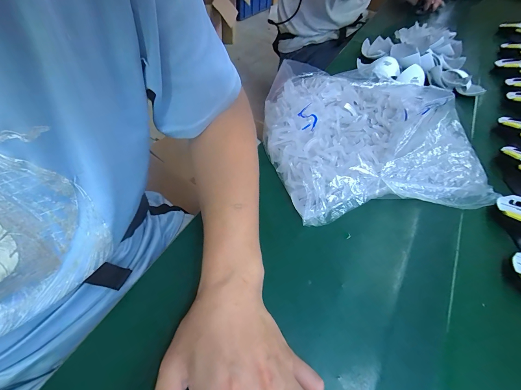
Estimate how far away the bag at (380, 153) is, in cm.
39.5
